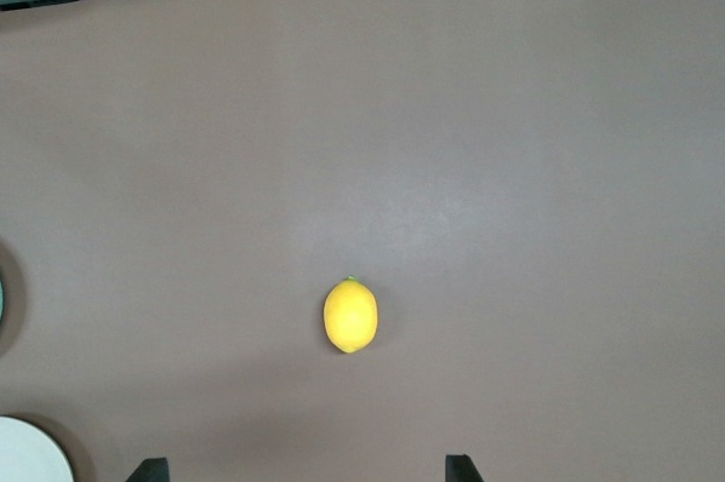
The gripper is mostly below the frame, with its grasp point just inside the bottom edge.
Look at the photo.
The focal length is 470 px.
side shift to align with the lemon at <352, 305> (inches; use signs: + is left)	-1.1
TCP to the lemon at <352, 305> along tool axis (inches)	15.4
